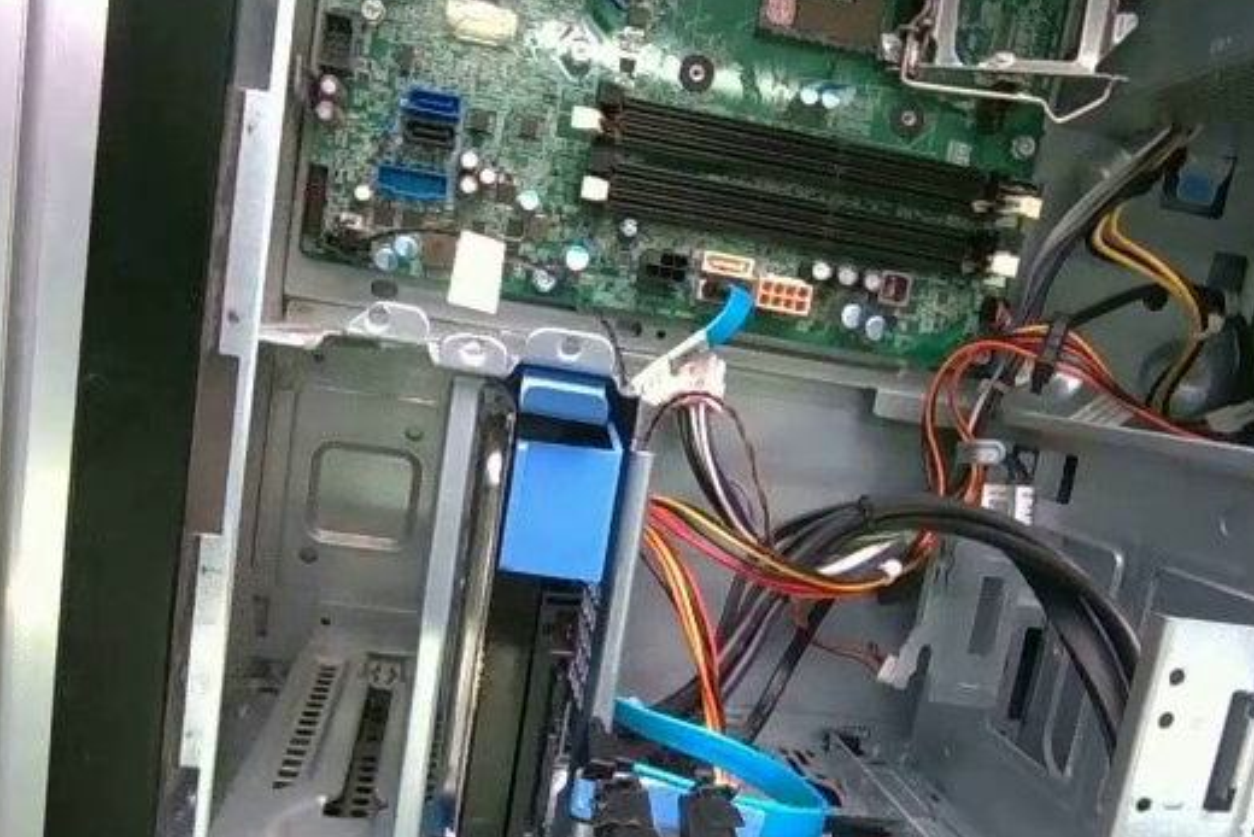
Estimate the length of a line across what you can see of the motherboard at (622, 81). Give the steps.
Actual size: about 25.3 cm
Endpoints: (315, 44), (1040, 132)
Size in pixels = sqrt((1040 - 315)^2 + (132 - 44)^2) = 730 px
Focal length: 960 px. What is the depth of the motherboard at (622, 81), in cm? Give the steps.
Depth = focal length * actual size / size in pixels = 960 * 25.3 / 730 = 33.3 cm
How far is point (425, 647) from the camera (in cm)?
19.7
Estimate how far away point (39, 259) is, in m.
0.324
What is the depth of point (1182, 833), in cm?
21.9
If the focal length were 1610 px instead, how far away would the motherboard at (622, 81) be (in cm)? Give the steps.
Depth = focal length * actual size / size in pixels = 1610 * 25.3 / 730 = 55.8 cm
